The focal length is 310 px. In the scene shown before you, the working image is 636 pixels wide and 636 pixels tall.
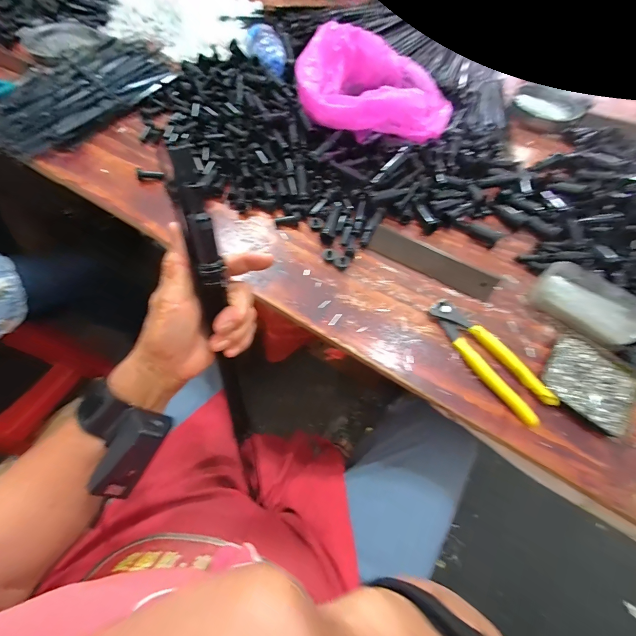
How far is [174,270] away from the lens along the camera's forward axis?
24.2 cm

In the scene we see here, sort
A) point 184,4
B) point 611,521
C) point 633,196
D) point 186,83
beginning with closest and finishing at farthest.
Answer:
1. point 611,521
2. point 633,196
3. point 186,83
4. point 184,4

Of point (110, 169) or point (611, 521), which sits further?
point (110, 169)

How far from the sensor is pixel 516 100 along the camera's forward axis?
0.602 metres

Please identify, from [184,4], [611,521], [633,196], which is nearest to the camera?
[611,521]

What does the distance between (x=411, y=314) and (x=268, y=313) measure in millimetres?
692

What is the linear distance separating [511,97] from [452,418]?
63.6 centimetres

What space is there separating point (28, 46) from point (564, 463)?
111.4cm

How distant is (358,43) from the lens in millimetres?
460

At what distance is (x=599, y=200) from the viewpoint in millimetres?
476

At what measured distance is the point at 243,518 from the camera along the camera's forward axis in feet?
1.337

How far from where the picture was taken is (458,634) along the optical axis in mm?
124

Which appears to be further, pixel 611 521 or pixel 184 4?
pixel 184 4

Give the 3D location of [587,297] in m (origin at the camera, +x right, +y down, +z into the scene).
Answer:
(0.350, -0.026, 0.399)

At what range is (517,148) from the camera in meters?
0.580

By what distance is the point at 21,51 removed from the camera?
60.4 centimetres

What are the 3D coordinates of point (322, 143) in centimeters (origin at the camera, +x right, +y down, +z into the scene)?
(0.7, -26.3, 46.0)

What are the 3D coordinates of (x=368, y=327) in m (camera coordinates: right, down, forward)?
(0.063, 0.012, 0.382)

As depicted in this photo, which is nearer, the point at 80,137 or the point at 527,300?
the point at 527,300

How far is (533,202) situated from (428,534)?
1.686 ft

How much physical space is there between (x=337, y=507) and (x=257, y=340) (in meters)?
0.677

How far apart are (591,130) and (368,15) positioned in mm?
480

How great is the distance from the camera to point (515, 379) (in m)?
0.361
